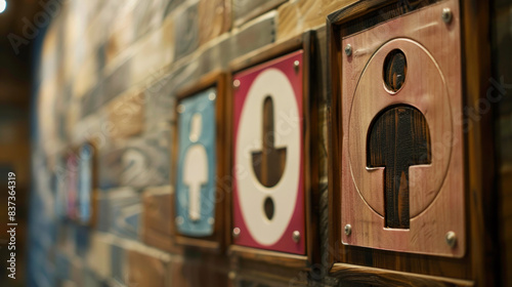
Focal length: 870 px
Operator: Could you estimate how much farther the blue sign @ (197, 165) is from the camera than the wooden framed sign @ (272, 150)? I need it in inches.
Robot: 7.7 inches
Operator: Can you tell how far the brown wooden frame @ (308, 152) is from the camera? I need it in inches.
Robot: 35.7 inches
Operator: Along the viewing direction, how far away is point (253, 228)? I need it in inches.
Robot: 39.9 inches
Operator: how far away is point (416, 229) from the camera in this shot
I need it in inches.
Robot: 30.9 inches
